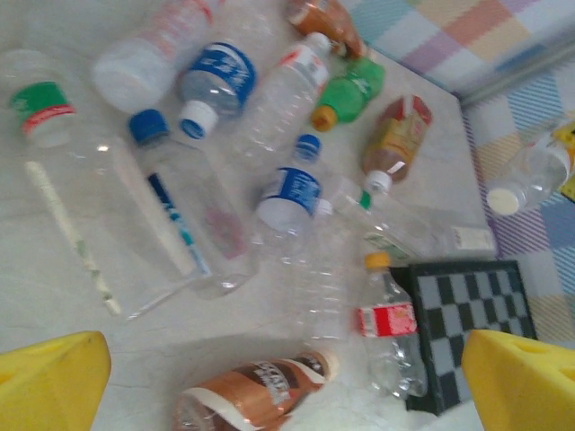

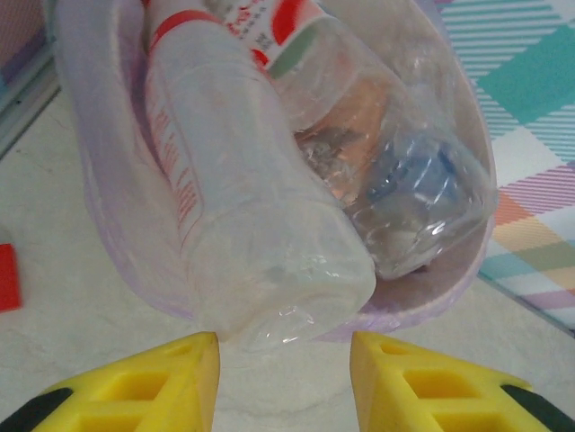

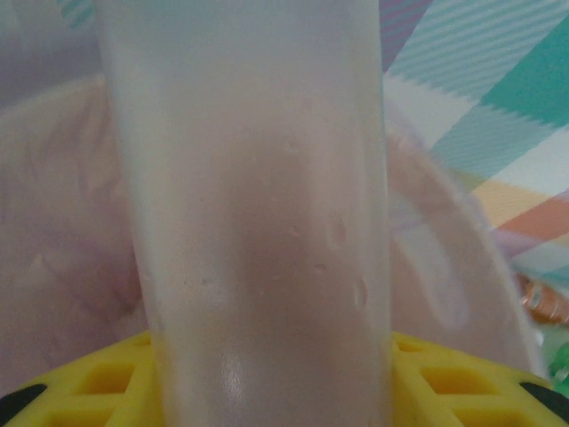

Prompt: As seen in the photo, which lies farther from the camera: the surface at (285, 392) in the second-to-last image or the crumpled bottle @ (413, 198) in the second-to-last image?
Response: Probably the surface at (285, 392) in the second-to-last image.

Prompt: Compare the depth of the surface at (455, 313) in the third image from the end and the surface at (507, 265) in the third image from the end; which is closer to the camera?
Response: The surface at (455, 313) in the third image from the end is in front.

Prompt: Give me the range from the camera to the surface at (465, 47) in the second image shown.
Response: The depth is 0.352 m.

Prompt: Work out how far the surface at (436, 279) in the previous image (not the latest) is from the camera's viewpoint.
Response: Roughly 0.222 m.

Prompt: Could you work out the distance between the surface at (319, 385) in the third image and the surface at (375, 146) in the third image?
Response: Somewhere around 0.045 m.

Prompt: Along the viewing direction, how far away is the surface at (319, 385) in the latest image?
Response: Depth: 0.062 m.

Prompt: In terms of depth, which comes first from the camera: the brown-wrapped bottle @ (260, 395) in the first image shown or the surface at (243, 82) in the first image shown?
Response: the brown-wrapped bottle @ (260, 395) in the first image shown

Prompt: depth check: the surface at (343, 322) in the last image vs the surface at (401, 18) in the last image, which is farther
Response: the surface at (401, 18) in the last image

